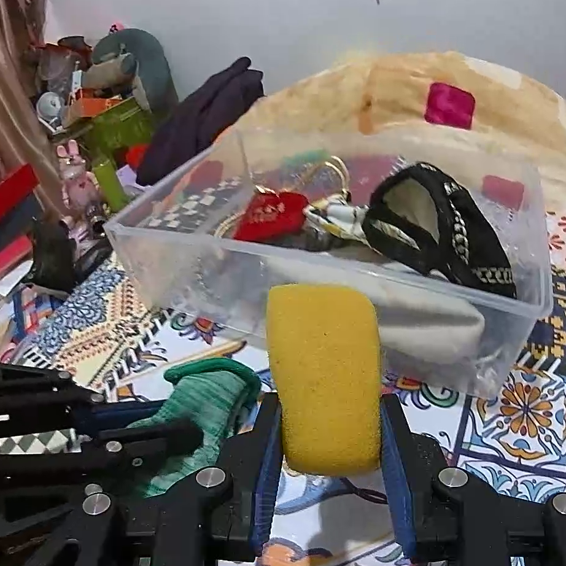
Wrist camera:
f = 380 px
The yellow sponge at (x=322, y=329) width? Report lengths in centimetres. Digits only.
3.3
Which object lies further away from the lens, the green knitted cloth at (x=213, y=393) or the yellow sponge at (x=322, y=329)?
green knitted cloth
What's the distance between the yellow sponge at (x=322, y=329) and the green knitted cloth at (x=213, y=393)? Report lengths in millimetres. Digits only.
89
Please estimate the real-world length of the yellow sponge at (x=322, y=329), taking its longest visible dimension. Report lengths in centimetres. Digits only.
6.3
